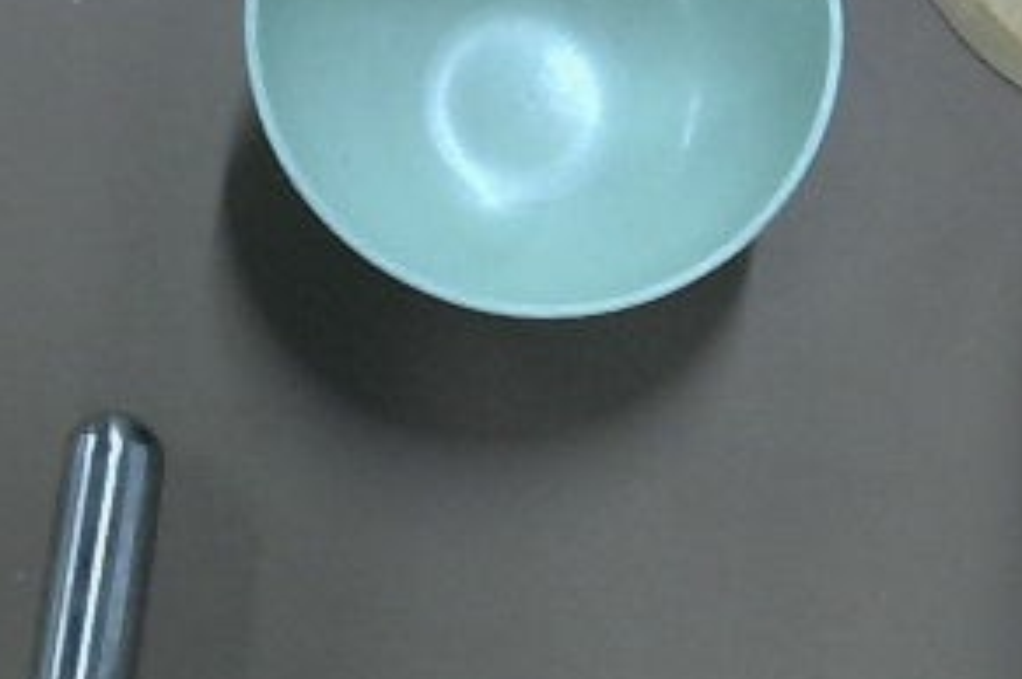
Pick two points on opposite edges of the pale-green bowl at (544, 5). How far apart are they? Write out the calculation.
Actual span: about 13.3 cm
Edges: (246, 29), (841, 29)
Apparent span = 841 - 246 = 595 px
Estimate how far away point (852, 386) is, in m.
0.407
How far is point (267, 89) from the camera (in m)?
0.361
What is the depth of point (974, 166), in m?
0.415
